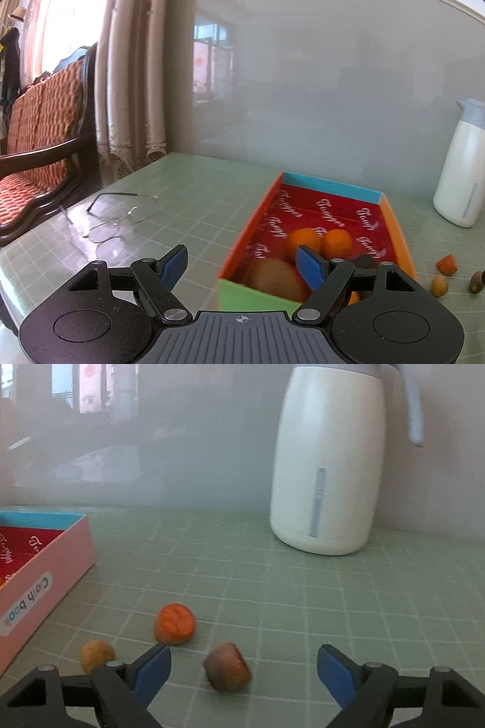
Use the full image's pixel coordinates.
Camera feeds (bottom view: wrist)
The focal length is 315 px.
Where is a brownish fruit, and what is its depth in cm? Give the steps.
Location: (228, 671)
Endpoints: (215, 647), (237, 692)
Size in the image = √((237 − 215)² + (692 − 647)²) = 50 px
Physical size ≈ 3.2 cm
Depth = focal length × physical size ÷ size in the image = 315 × 3.2 ÷ 50 = 20.2 cm
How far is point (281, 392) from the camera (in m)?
0.385
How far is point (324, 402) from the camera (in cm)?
28.3
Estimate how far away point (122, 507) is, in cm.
47.4
